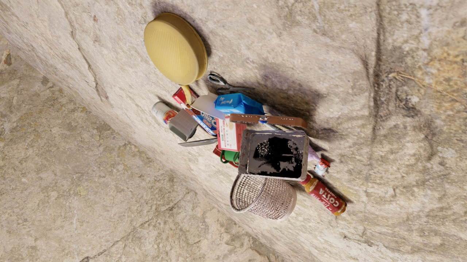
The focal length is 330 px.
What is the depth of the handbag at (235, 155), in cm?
118.4
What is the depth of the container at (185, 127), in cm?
129.2
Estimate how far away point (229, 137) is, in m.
1.08
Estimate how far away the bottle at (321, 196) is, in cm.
110.5
